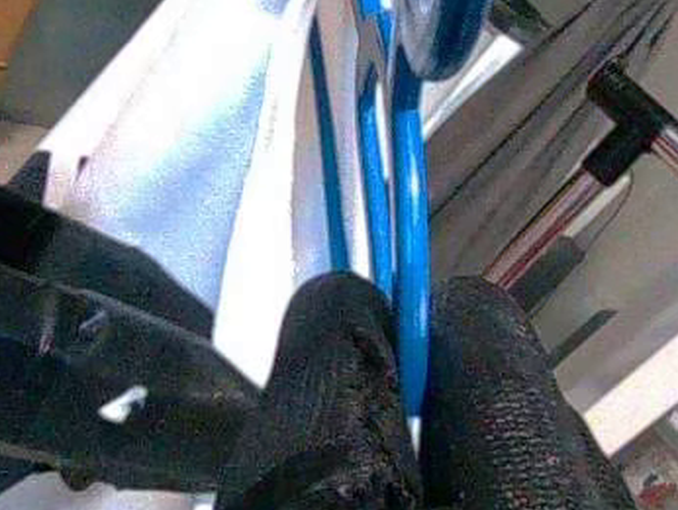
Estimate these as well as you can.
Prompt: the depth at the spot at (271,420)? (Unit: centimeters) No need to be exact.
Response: About 7 cm.

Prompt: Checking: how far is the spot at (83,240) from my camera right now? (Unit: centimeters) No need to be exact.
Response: About 16 cm.

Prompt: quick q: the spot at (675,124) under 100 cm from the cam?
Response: Yes.

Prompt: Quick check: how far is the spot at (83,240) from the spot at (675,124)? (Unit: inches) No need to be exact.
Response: About 19 in.

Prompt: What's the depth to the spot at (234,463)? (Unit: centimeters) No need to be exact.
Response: About 7 cm.

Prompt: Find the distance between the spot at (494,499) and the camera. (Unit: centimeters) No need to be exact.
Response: About 6 cm.

